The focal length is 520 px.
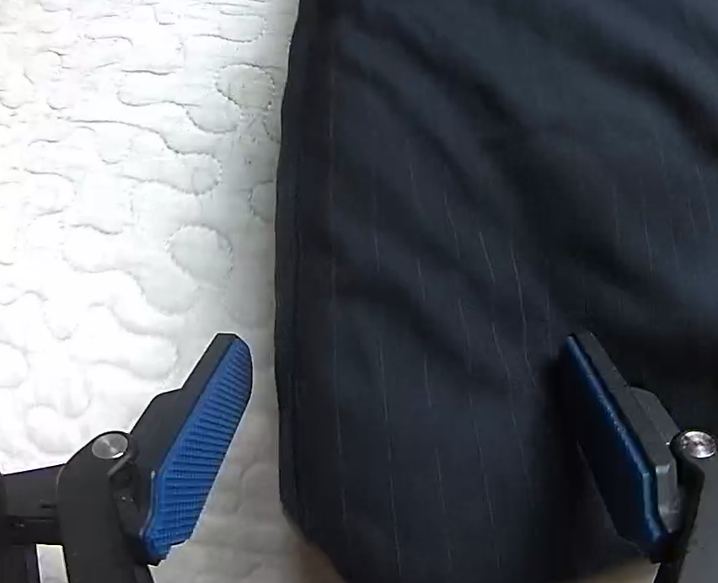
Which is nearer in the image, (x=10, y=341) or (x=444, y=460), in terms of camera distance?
(x=444, y=460)

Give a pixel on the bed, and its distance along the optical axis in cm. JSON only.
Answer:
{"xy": [7, 123], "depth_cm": 16.2}

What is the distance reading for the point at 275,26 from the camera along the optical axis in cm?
18.5

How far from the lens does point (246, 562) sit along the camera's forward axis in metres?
0.13

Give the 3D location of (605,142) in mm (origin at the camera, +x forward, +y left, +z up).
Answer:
(120, -64, 38)

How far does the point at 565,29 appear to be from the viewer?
0.13 metres

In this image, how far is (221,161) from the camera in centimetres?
16.7

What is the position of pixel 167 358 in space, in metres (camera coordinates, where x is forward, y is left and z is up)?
(0.150, 0.058, -0.022)

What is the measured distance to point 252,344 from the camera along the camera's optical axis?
0.503ft

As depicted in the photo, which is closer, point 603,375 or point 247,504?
point 603,375

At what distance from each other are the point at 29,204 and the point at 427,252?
141 millimetres

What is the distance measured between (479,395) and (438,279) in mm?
27

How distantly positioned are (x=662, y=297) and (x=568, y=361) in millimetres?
30

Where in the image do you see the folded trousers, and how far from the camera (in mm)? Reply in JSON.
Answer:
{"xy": [515, 173], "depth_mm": 121}

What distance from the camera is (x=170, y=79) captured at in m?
0.17

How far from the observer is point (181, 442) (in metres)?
0.08

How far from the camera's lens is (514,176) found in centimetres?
12.1

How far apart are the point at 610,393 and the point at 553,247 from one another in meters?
0.04
